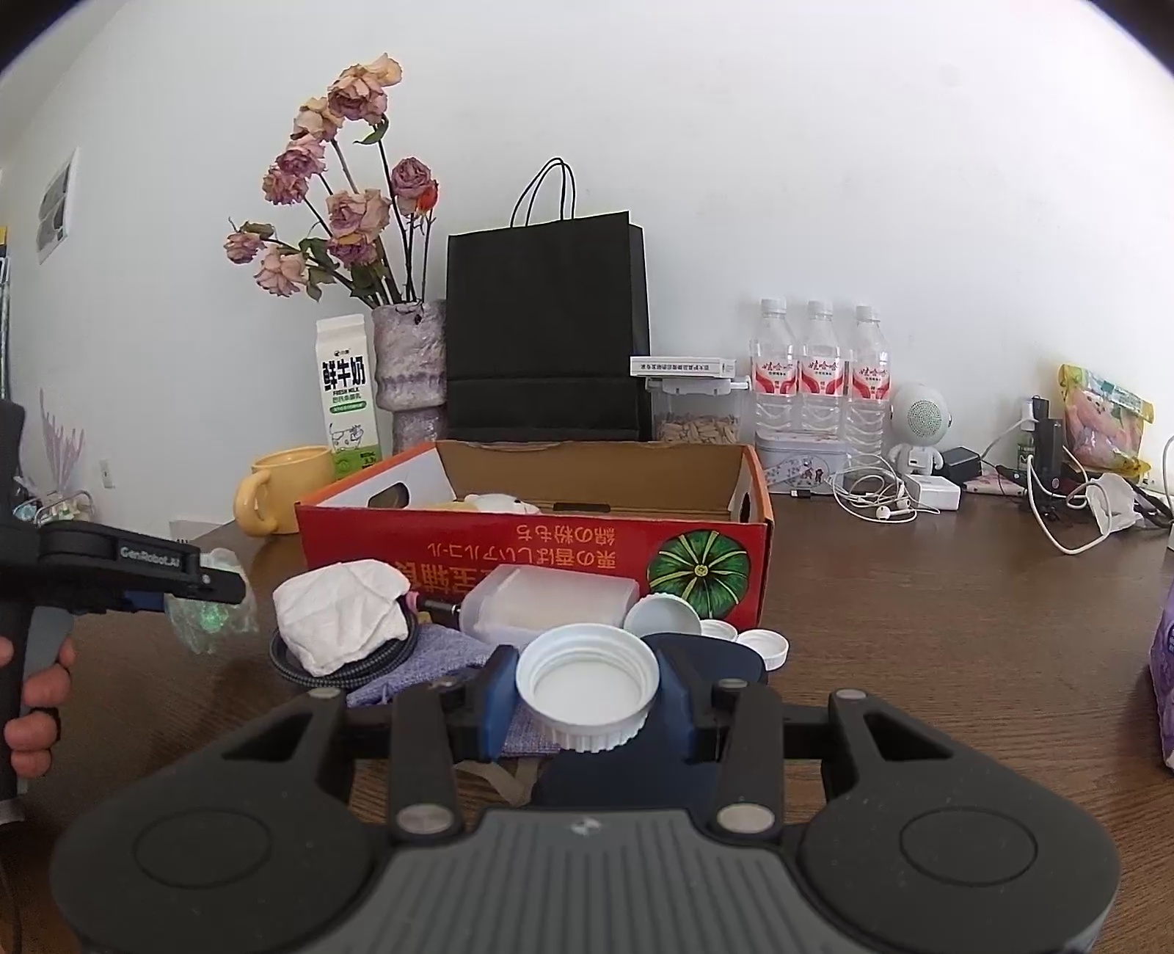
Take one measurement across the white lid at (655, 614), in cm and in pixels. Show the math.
Actual span ≈ 3.7 cm
Edge pixels: (627, 615), (696, 613)
Apparent span = √((696 − 627)² + (615 − 613)²) = 69 px
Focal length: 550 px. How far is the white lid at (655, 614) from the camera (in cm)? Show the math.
Depth = focal length × actual span ÷ apparent span = 550 × 3.7 ÷ 69 = 29.5 cm
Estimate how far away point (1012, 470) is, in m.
0.589
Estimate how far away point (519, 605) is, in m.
0.283
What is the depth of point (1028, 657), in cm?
25.5
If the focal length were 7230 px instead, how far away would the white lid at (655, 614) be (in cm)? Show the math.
Depth = focal length × actual span ÷ apparent span = 7230 × 3.7 ÷ 69 = 387.7 cm
